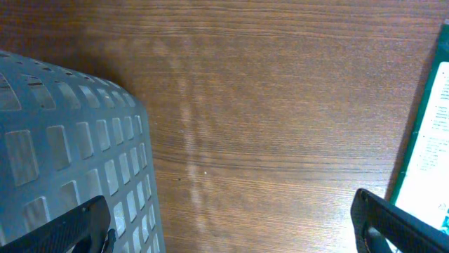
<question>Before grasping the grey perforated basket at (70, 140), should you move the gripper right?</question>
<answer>nope</answer>
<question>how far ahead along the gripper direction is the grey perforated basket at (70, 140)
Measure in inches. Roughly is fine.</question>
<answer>Something like 2 in.</answer>
